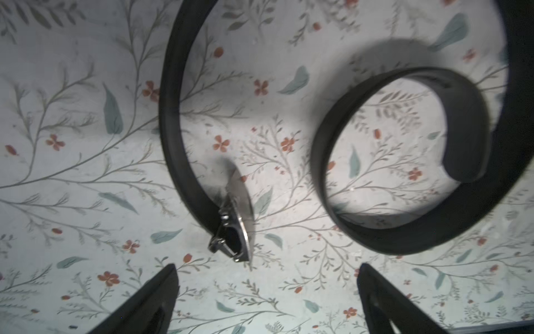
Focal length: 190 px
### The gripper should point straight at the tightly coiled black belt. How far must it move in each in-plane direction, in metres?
Right: 0.183 metres and up: 0.017 metres.

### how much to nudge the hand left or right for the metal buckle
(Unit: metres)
Left: 0.024 metres.

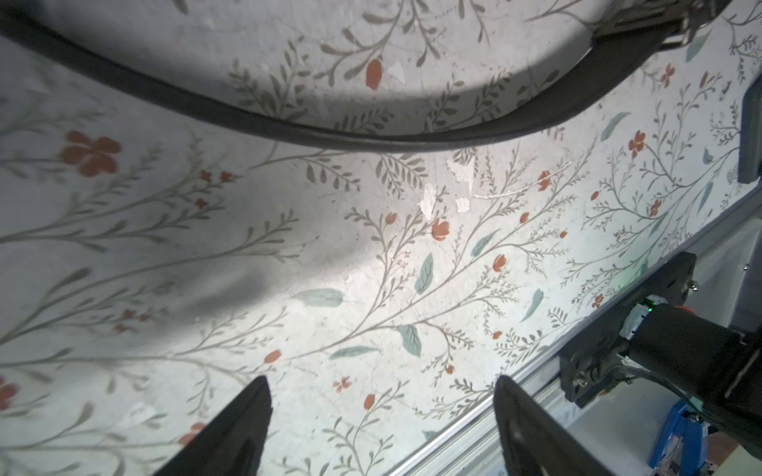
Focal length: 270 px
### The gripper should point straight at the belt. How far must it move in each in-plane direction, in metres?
Right: 0.134 metres and up: 0.116 metres.

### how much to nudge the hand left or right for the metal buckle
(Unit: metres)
Right: 0.145 metres.

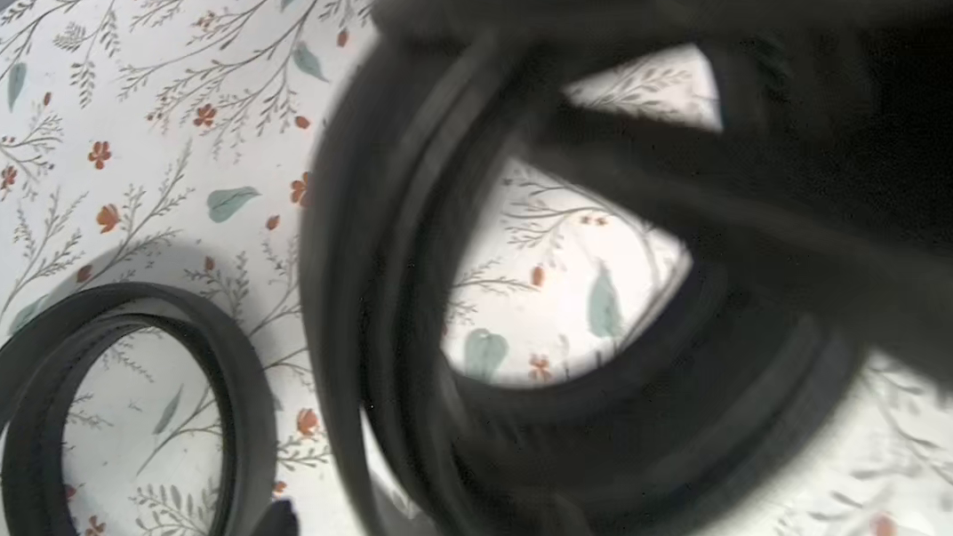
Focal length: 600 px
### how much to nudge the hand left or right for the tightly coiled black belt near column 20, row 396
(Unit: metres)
Left: 0.202 metres.

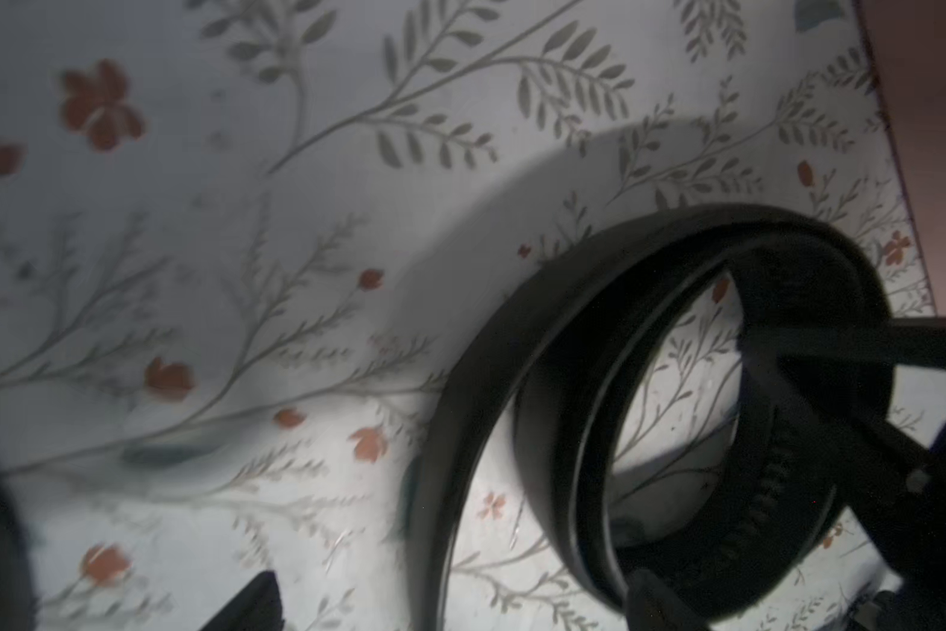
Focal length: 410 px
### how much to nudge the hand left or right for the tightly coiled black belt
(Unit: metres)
Right: 0.038 metres.

